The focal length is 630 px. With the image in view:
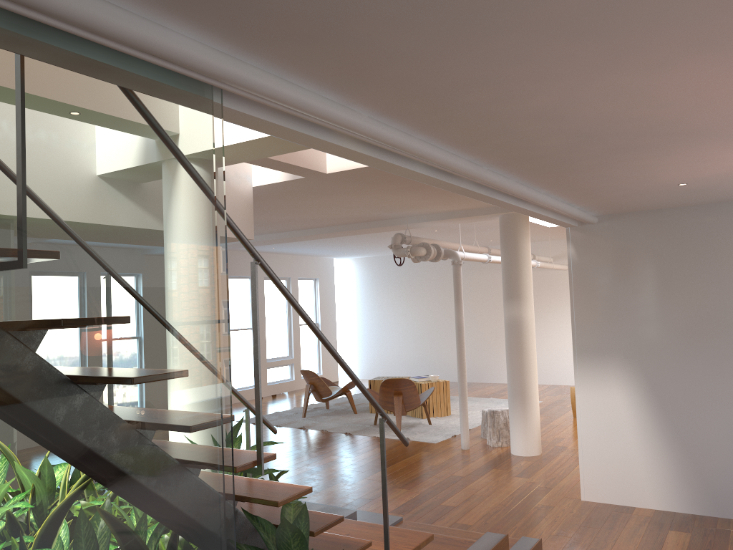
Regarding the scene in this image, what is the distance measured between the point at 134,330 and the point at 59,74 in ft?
1.86

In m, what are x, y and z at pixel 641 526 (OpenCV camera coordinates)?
(2.00, 1.83, 4.62)

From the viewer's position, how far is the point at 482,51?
1691 mm

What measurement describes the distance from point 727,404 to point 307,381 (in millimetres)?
6342

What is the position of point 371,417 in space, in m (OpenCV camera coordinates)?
(0.08, 2.13, 9.46)

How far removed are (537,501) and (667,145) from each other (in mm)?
3459

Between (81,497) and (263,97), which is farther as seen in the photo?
(263,97)

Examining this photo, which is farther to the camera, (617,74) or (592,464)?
(592,464)

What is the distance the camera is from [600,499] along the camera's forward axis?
5179 millimetres

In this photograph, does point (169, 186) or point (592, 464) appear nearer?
point (169, 186)

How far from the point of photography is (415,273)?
13942 millimetres

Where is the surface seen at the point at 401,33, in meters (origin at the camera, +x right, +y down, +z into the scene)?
(0.09, -0.59, 1.56)

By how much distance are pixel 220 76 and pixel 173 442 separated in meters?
0.91

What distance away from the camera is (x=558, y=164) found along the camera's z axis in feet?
10.4

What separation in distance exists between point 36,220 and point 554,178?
2.88 m

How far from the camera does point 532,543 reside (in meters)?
3.98

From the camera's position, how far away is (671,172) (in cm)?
351

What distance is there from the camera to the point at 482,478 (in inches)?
238

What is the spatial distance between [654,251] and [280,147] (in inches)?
125

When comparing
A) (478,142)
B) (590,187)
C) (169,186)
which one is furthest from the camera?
(590,187)

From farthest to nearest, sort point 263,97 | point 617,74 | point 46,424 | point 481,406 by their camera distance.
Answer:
point 481,406, point 617,74, point 263,97, point 46,424

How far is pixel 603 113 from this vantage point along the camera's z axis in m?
2.31

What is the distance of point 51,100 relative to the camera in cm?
130
